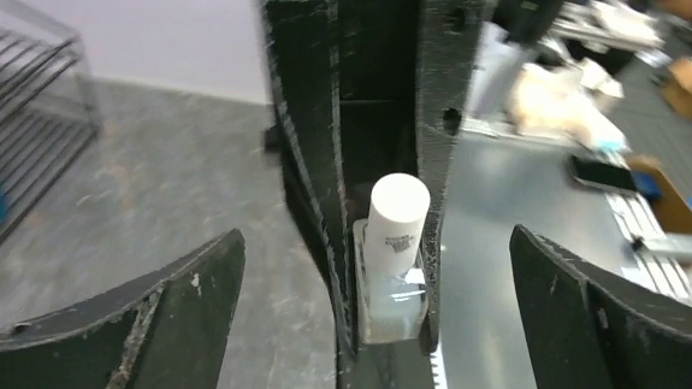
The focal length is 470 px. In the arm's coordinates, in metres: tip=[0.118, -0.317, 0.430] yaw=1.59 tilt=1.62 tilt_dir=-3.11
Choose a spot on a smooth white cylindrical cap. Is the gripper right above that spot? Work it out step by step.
Smooth white cylindrical cap: pixel (401, 199)
Going straight down, the gripper lands at: (377, 238)
Error right in the picture ≈ 0.000 m
Error up in the picture ≈ -0.008 m, ignoring height (the point only appears above the landing spot because of the viewpoint)
Picture right, in the arm's axes = (cos(yaw), sin(yaw)) = (cos(1.59), sin(1.59)) = (-0.019, 1.000)
Picture up, in the arm's axes = (-sin(yaw), cos(yaw)) = (-1.000, -0.019)
Move = error right · picture right + error up · picture up = 0.000 · (-0.019, 1.000) + (-0.008) · (-1.000, -0.019) = (0.008, 0.000) m
Target = tip + move = (0.118, -0.317) + (0.008, 0.000) = (0.126, -0.317) m
Length of the move = √(0.008² + 0.000²) = 0.008 m
Lined up (within 0.02 m)? 0.008 < 0.02, so yes
